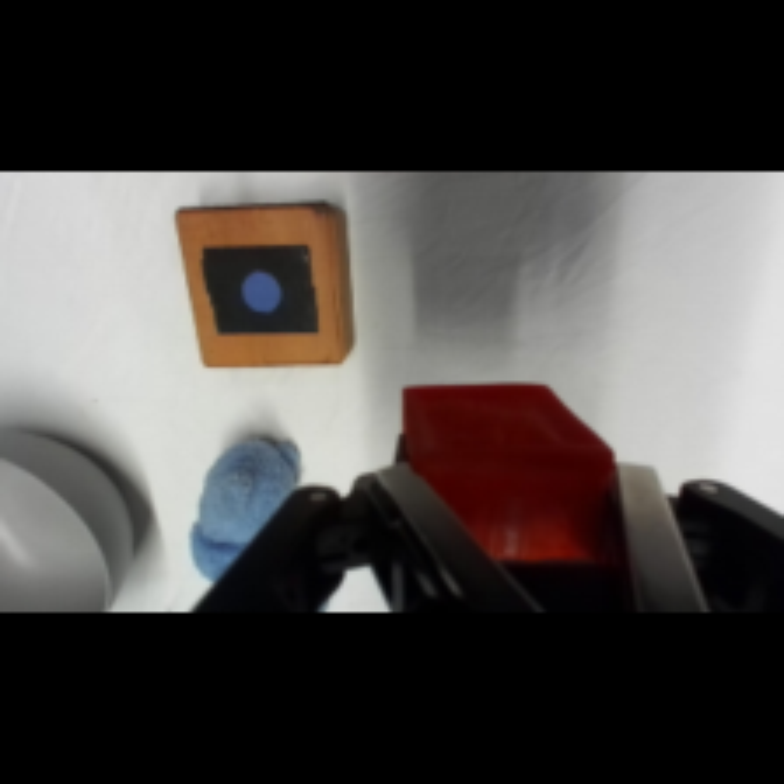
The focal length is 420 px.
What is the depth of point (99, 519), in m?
0.279
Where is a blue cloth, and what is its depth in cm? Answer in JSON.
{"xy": [243, 498], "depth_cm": 25.1}
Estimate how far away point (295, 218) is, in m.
0.223
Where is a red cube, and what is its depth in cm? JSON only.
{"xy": [509, 474], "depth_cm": 11.1}
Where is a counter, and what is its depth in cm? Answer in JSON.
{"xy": [666, 299], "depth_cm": 25.7}
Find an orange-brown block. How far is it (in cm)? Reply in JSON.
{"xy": [264, 285], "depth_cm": 23.6}
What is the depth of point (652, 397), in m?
0.276
